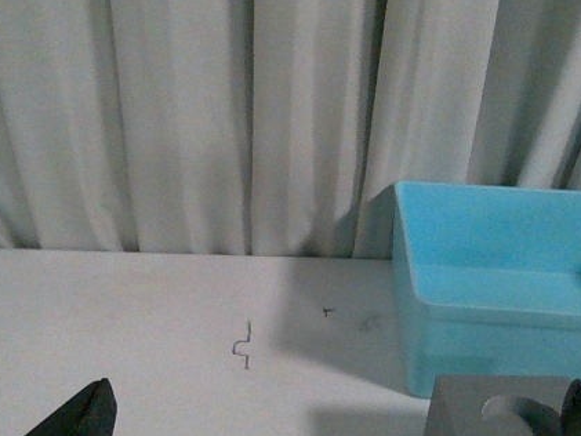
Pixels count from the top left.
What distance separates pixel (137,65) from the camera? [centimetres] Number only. 54.0
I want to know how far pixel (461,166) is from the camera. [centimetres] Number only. 59.8
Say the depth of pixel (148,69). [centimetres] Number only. 54.2
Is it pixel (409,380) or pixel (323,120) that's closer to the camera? pixel (409,380)
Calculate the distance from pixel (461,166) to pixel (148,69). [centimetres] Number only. 33.6
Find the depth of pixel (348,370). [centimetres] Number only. 48.3
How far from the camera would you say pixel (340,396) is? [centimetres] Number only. 45.3
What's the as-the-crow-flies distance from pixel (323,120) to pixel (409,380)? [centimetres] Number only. 27.1
